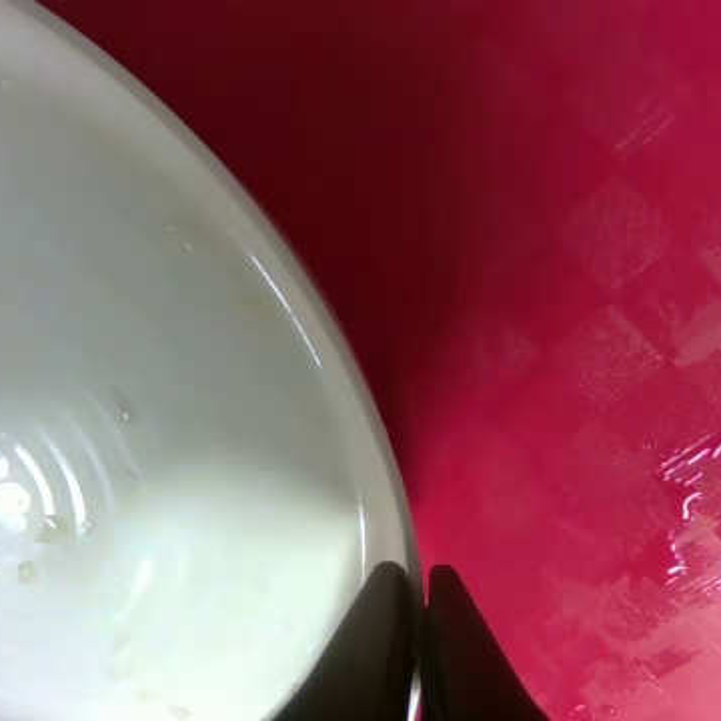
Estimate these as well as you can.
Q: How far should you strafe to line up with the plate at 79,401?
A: 5.4 cm to the left
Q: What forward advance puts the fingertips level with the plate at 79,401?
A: about 2.0 cm
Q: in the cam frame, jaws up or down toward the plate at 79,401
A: up
